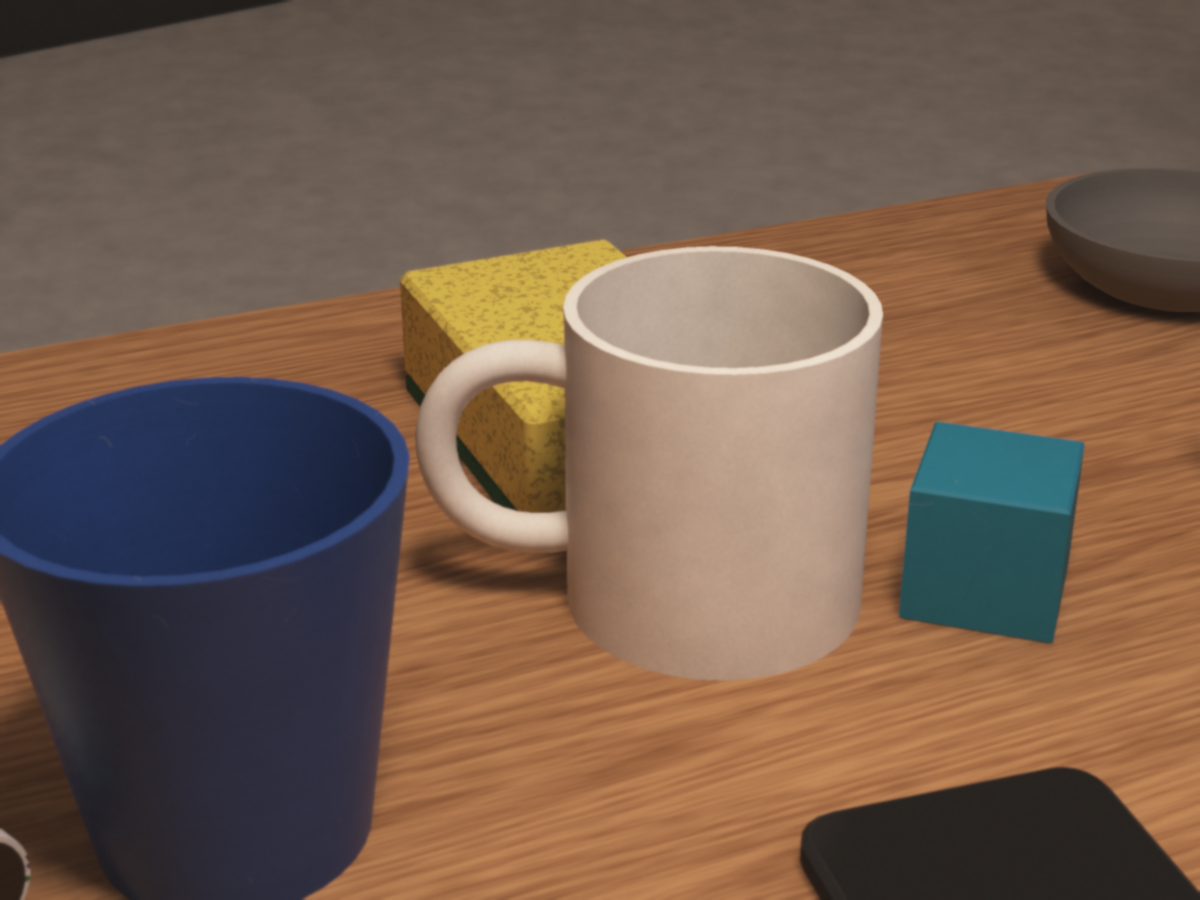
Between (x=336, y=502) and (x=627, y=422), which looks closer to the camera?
(x=336, y=502)

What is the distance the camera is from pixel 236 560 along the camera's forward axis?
40.0 cm

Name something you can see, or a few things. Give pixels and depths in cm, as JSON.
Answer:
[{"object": "mug", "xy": [693, 458], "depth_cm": 41.3}, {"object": "cup", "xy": [214, 670], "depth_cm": 32.9}]

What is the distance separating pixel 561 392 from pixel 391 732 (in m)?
0.110

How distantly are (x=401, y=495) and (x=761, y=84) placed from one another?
2667mm

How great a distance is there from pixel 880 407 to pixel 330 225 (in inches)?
74.47

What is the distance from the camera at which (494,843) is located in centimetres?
38.8

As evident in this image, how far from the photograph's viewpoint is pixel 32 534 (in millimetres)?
366

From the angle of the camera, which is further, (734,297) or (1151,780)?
(734,297)

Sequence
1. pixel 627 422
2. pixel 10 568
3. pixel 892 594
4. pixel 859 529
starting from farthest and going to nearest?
pixel 892 594 > pixel 859 529 > pixel 627 422 > pixel 10 568

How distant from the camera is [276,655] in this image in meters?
0.333

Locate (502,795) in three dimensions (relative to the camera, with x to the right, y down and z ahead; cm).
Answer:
(-2.1, 7.5, 40.2)

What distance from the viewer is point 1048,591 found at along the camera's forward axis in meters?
0.446

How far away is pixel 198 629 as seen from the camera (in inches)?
12.71

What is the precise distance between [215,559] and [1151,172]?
41.5 cm

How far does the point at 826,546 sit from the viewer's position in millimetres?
433

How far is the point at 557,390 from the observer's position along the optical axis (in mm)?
488

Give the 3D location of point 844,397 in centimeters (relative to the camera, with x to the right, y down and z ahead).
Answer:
(5.5, -1.2, 41.7)
